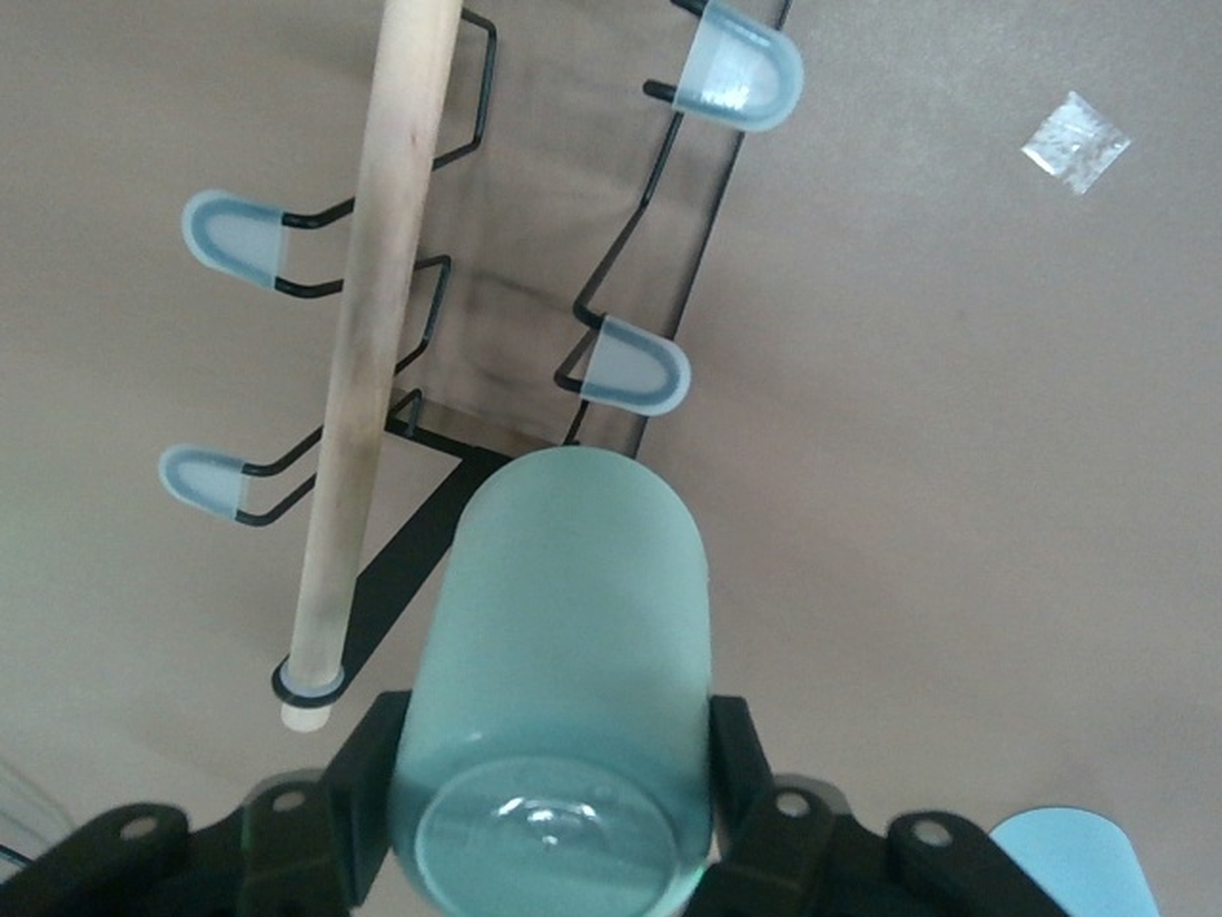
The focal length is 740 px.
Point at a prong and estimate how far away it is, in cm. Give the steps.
Pixel: (636, 367)
Opposite edges: (591, 355), (686, 391)
Apparent span = √((686 - 591)² + (391 - 355)²) = 102 px
Physical span ≈ 2.4 cm
Distance from the camera = focal length · physical span / apparent span = 740 · 2.4 / 102 = 17.4 cm
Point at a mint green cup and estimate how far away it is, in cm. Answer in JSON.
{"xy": [554, 650], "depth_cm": 13.2}
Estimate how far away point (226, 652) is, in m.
0.440
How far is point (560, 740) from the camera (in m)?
0.119
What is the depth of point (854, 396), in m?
0.322
